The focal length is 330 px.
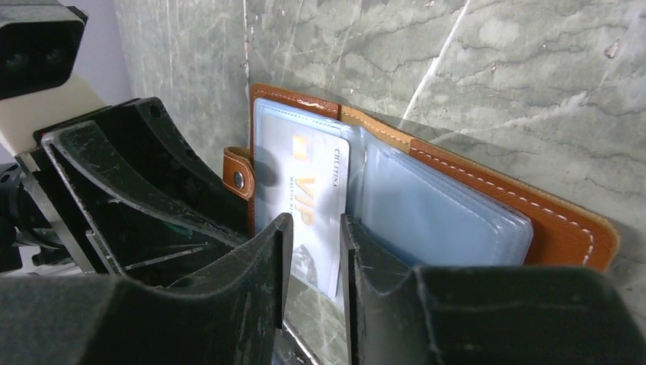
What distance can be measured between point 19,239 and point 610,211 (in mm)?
281

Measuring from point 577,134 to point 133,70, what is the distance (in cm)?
61.8

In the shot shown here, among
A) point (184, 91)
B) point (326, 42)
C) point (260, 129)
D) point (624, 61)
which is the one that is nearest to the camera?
point (624, 61)

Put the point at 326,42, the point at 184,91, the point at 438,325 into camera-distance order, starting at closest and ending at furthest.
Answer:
the point at 438,325, the point at 326,42, the point at 184,91

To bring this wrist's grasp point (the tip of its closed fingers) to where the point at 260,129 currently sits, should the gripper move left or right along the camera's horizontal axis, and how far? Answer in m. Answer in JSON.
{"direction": "left", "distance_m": 0.028}

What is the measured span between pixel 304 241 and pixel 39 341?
0.455ft

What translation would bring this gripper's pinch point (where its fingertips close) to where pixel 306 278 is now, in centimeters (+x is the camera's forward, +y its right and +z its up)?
(2.6, -0.6, -3.3)

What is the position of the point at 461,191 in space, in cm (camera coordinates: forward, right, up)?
(9.7, 3.9, -0.3)

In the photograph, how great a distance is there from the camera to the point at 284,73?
0.172m

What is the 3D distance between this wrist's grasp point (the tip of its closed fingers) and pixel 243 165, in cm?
4.9

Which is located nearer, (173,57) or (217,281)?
(217,281)

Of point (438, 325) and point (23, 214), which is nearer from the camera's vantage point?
point (438, 325)

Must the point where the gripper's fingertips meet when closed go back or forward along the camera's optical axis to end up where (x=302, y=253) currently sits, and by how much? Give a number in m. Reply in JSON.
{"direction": "forward", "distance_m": 0.022}

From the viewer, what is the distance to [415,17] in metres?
0.104

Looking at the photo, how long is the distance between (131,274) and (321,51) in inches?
5.91

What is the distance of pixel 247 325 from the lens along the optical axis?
0.234 feet

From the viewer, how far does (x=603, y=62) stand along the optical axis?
70 millimetres

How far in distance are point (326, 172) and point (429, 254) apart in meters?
0.057

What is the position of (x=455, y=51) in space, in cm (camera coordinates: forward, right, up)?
(9.6, 3.7, 3.8)

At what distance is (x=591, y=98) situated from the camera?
2.88 inches

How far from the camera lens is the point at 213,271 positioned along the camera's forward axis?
0.271ft

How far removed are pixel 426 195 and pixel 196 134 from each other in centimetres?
27.8

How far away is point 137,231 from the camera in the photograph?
0.173 meters

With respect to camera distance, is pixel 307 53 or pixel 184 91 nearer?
pixel 307 53

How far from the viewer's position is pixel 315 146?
0.471ft

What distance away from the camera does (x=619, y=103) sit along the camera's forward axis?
0.229ft

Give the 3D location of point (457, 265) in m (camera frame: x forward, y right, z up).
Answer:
(0.098, 0.038, -0.025)
